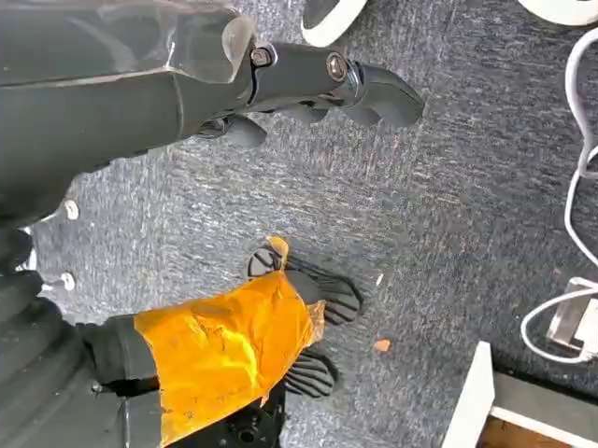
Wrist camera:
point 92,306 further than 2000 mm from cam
No
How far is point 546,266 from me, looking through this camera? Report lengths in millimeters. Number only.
586
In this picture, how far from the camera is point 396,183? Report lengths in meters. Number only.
0.657
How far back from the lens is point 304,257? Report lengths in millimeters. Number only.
767
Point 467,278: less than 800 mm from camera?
Yes
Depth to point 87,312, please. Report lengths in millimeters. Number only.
1097
